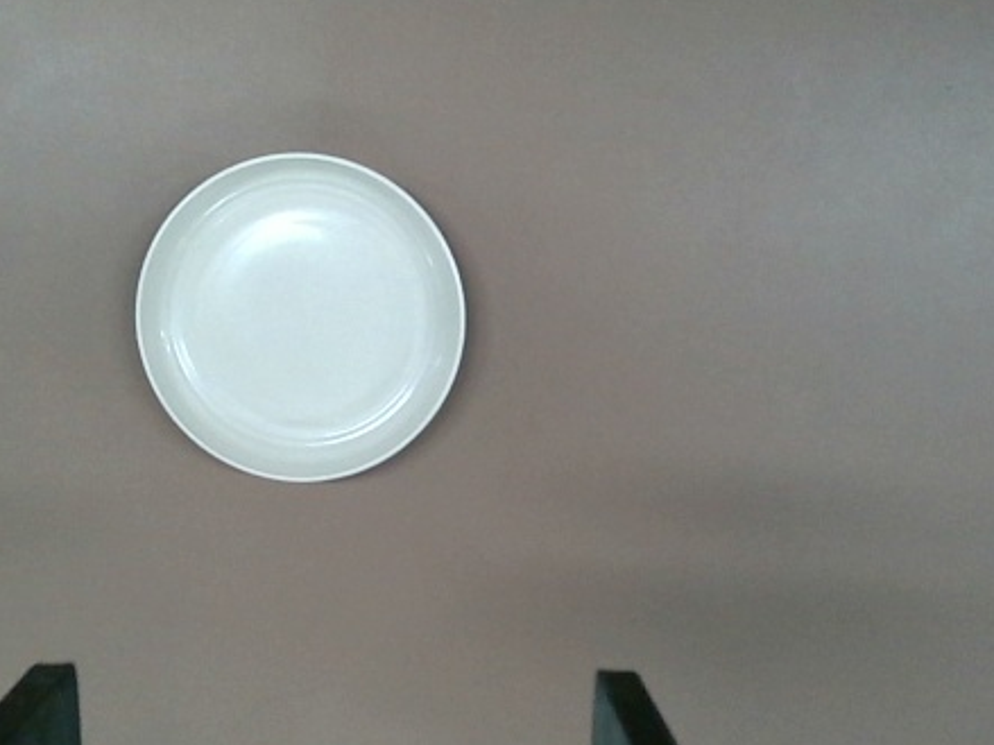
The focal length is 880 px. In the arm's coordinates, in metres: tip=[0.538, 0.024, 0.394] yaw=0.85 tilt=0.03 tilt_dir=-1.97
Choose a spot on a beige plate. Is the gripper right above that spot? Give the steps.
Beige plate: pixel (302, 318)
Going straight down, the gripper lands at: (394, 388)
Gap right in the image: about -0.057 m
Gap up in the image: about 0.045 m
Image right, in the arm's axes = (cos(yaw), sin(yaw)) = (cos(0.85), sin(0.85)) = (0.660, 0.751)
Image up, in the arm's axes = (-sin(yaw), cos(yaw)) = (-0.751, 0.660)
Move = gap right * image right + gap up * image up = -0.057 * (0.660, 0.751) + 0.045 * (-0.751, 0.660) = (-0.071, -0.013) m
Goal = tip + move = (0.538, 0.024) + (-0.071, -0.013) = (0.467, 0.011) m
Distance to move = sqrt((-0.071)^2 + (-0.013)^2) = 0.072 m
Lined up (within 0.02 m)? 0.072 >= 0.02, so no
